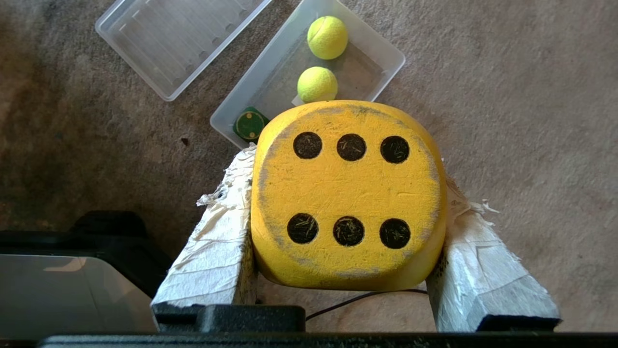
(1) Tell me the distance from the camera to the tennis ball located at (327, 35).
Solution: 47.9 centimetres.
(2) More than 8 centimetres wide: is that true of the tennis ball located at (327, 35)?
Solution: No.
